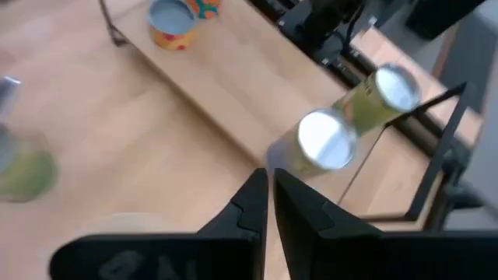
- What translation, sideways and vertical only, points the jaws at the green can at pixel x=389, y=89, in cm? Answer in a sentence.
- The offset is 16.1 cm right and 0.6 cm up.
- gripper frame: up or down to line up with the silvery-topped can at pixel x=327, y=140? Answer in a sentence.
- In the gripper's frame, the vertical direction toward the silvery-topped can at pixel x=327, y=140 is down.
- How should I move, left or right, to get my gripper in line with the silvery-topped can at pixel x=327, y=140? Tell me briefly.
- Confirmed: right.
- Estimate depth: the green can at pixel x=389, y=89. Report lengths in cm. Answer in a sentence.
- I'd say 30.7 cm.
